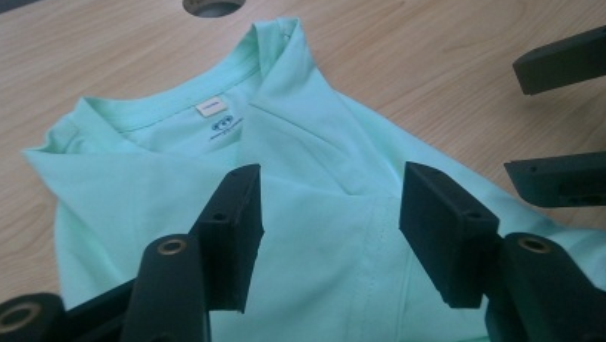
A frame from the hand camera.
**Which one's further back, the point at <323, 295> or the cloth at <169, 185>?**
The cloth at <169, 185>

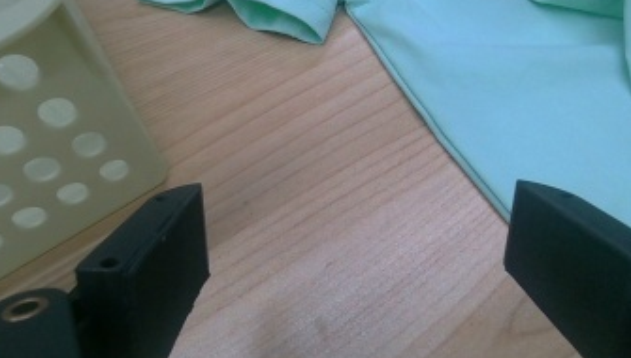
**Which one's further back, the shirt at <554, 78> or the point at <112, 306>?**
The shirt at <554, 78>

